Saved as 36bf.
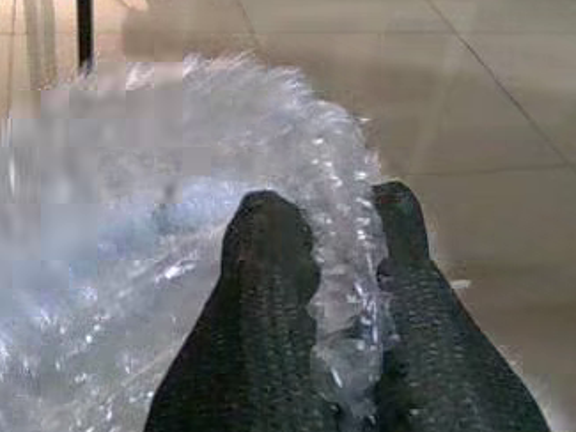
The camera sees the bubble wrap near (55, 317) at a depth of 123 millimetres.
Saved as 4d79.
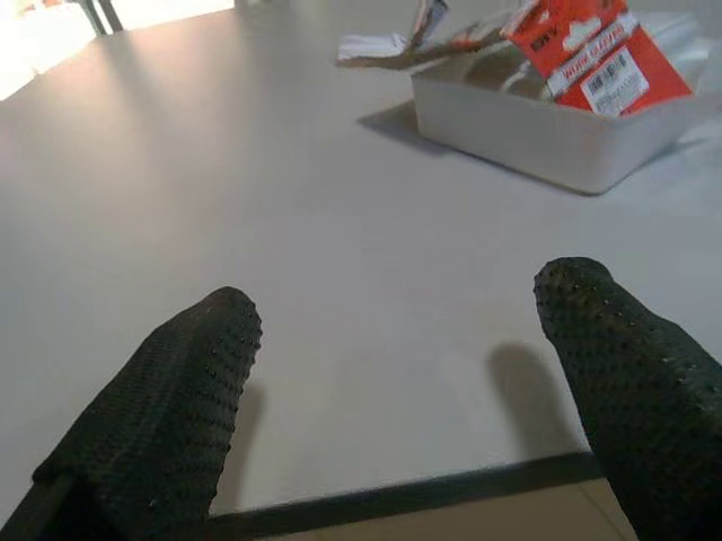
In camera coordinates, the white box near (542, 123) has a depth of 171 millimetres.
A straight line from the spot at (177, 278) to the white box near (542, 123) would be 147 millimetres long.
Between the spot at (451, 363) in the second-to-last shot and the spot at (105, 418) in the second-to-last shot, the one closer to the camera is the spot at (451, 363) in the second-to-last shot.
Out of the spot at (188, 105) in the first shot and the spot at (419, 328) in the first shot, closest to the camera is the spot at (419, 328) in the first shot.
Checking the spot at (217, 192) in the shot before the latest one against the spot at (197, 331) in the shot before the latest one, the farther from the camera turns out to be the spot at (217, 192) in the shot before the latest one.
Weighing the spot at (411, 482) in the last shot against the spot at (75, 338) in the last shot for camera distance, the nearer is the spot at (411, 482) in the last shot.
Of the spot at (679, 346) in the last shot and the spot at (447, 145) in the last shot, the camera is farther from the spot at (447, 145) in the last shot.
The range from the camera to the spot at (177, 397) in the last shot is 64 millimetres.
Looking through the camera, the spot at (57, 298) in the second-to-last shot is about 125 millimetres away.
